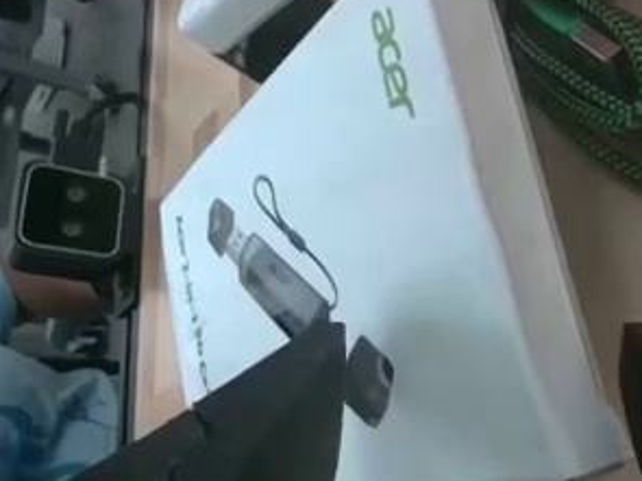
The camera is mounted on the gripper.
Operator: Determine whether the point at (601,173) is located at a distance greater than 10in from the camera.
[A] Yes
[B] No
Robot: [B]
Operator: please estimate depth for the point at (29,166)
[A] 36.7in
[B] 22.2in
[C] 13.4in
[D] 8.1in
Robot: [C]
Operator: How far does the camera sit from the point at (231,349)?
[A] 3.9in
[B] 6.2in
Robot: [B]
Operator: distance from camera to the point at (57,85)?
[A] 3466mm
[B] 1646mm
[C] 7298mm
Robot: [A]
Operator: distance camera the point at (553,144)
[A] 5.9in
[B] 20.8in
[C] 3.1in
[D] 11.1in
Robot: [A]
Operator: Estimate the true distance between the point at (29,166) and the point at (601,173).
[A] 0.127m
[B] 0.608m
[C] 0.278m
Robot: [C]
